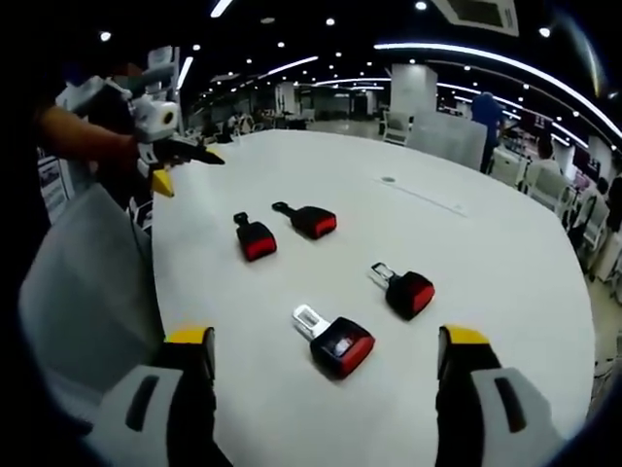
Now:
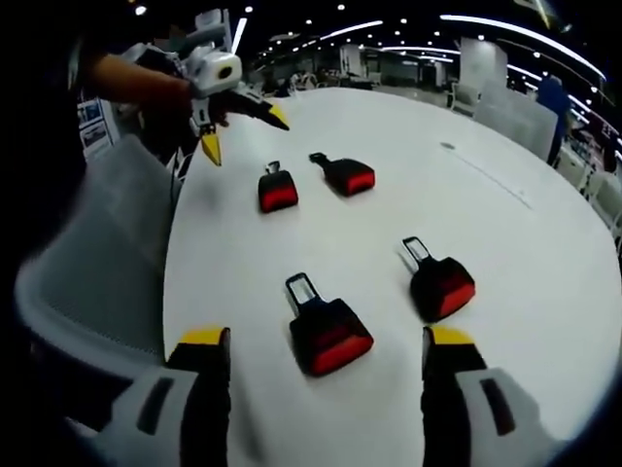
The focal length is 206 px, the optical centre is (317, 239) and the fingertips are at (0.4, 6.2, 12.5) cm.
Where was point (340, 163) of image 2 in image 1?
[304, 211]
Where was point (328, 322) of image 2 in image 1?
[340, 333]
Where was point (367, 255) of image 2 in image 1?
[346, 283]
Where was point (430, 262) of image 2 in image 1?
[395, 278]
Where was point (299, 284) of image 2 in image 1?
[304, 313]
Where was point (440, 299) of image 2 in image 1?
[411, 300]
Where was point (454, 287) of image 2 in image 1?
[418, 291]
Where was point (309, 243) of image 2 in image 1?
[297, 282]
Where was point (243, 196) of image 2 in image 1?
[222, 247]
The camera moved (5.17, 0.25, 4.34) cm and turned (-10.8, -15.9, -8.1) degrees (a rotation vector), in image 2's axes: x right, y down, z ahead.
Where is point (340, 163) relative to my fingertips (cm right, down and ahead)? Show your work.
In image 1: (304, 211)
Lens distortion: small
Without the rotation = (304, 211) rotated by (10.8, 15.9, 8.1) degrees = (370, 171)
Shift in x = 370 − 340 = 30 px
Pixels from centre = 370 − 317 = 53 px
Depth = (focal length × move right − pixels from centre × move ahead) ÷ shift = (206 × 5.17 − 53 × 4.34) ÷ 30 = (1065.02 − 230.02) ÷ 30 = 835 ÷ 30 = 27.8 cm
Right of the camera ≈ 3.3 cm
Down from the camera ≈ -10.7 cm
From the fingertips = (right, down, depth) − fingertips = (3.3, -10.7, 27.8) − (0.4, 6.2, 12.5) = (2.9, -16.9, 15.3) cm
Between the fingers? no
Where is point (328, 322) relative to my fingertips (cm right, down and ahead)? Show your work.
In image 1: (340, 333)
Lens distortion: small
Without the rotation = (340, 333) rotated by (10.8, 15.9, 8.1) degrees = (386, 300)
Shift in x = 386 − 328 = 58 px
Pixels from centre = 386 − 317 = 69 px
Depth = (focal length × move right − pixels from centre × move ahead) ÷ shift = (206 × 5.17 − 69 × 4.34) ÷ 58 = (1065.02 − 299.46) ÷ 58 = 765.56 ÷ 58 = 13.2 cm
Right of the camera ≈ 0.8 cm
Down from the camera ≈ 5.7 cm
From the fingertips = (right, down, depth) − fingertips = (0.8, 5.7, 13.2) − (0.4, 6.2, 12.5) = (0.4, -0.5, 0.7) cm
Between the fingers? maybe
